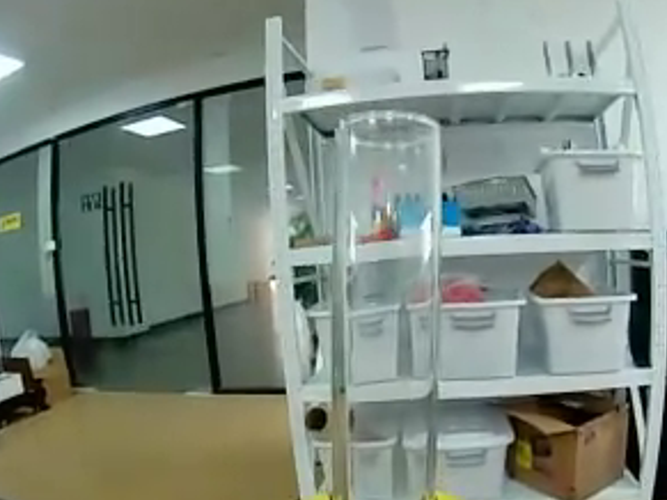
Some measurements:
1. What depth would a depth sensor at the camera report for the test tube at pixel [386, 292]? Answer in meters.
0.09
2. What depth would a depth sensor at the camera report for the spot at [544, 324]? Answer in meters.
1.27
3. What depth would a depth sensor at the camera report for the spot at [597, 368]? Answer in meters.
1.22
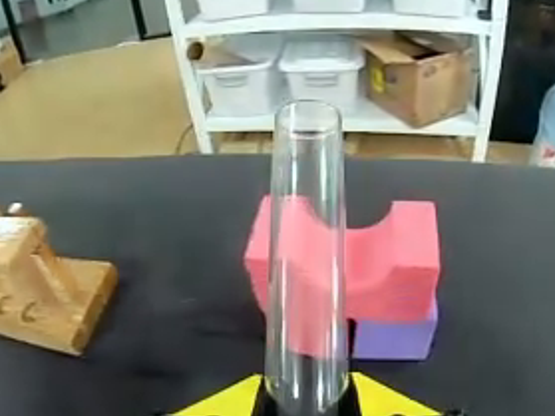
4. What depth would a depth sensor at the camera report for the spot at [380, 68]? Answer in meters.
1.46
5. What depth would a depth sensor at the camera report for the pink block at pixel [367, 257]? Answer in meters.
0.18
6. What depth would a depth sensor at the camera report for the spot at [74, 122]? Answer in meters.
2.33
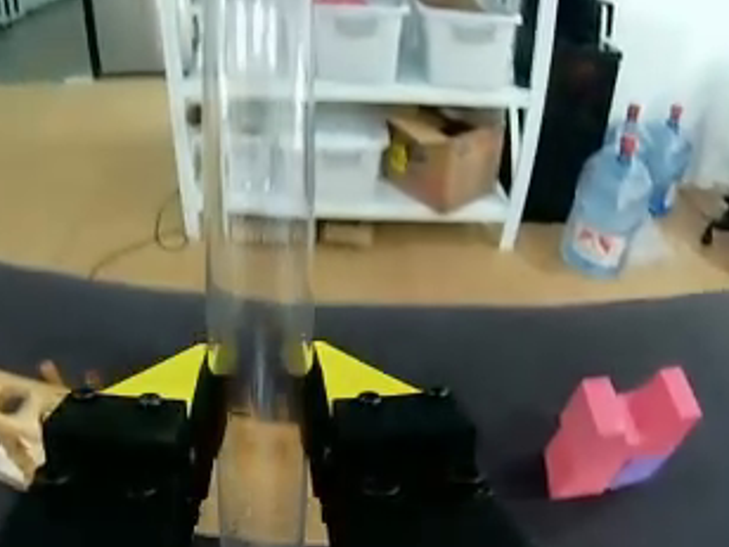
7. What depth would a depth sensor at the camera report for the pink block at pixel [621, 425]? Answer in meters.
0.25
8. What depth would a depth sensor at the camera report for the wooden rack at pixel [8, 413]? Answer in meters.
0.22
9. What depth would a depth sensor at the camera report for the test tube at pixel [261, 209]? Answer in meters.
0.09
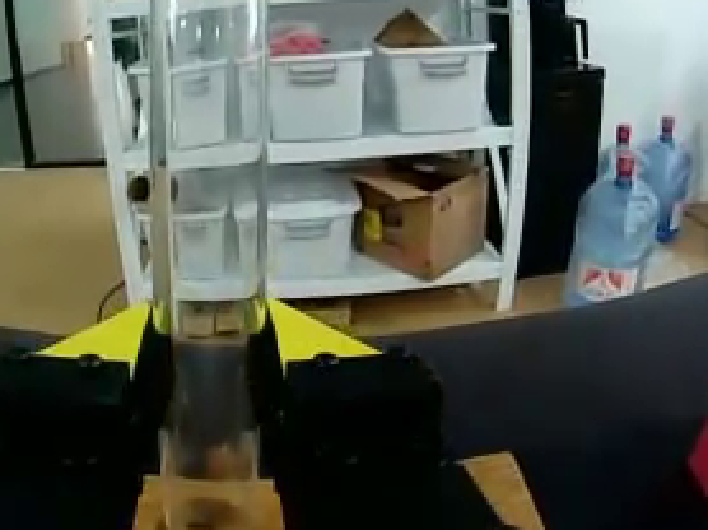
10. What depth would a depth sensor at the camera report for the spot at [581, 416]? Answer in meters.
0.25
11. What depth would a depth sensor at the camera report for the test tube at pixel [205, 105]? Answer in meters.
0.08
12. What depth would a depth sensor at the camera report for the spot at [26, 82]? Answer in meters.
2.75
